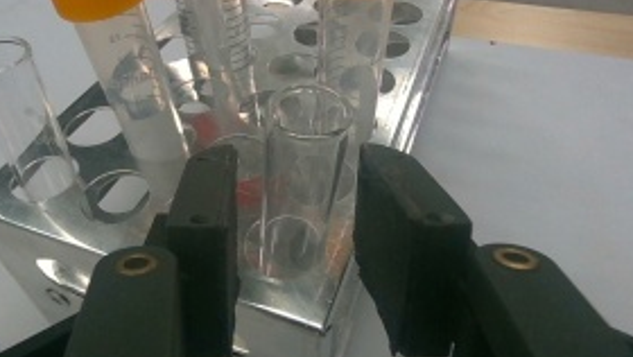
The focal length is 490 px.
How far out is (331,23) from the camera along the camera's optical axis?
11.0 centimetres

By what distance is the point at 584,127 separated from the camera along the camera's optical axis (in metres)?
0.263

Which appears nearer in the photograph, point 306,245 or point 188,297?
point 188,297

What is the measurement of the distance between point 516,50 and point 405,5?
146 mm

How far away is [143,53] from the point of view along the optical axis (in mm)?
108

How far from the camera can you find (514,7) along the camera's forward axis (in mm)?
391

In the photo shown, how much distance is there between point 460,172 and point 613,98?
0.354 ft

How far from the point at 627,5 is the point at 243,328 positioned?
84.79 inches

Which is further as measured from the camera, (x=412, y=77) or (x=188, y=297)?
(x=412, y=77)

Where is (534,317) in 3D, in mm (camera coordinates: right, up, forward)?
(27, -17, 64)

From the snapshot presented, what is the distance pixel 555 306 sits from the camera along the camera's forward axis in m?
0.066

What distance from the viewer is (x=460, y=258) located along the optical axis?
79 millimetres

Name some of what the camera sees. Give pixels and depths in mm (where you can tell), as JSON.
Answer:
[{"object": "uncapped clear tube", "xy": [304, 181]}, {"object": "rack", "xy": [281, 337], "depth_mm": 104}]

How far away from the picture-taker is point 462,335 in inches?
3.14

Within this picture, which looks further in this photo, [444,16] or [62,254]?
[444,16]

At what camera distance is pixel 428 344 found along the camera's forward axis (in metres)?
0.085

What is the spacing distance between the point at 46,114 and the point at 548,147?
0.225m

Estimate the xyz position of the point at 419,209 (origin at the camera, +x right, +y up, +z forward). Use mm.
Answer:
(16, -5, 81)
